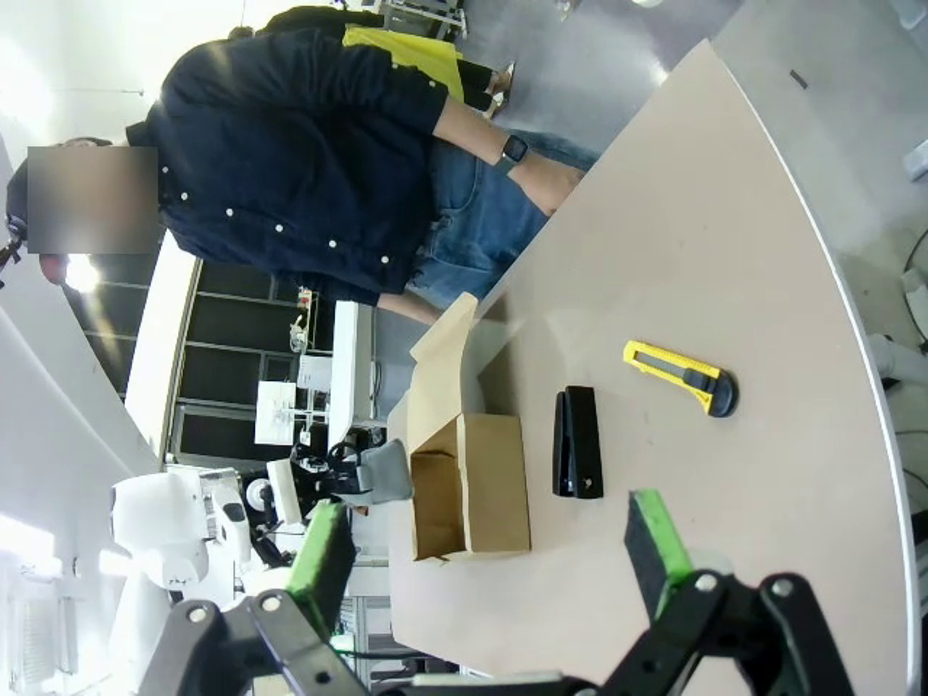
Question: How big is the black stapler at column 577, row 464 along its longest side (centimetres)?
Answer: close to 11.8 centimetres

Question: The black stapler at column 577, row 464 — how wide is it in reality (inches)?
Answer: Around 1.9 inches across.

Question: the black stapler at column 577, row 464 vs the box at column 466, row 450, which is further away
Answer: That would be the box.

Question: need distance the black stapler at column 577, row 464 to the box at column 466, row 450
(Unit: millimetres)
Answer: 174 millimetres

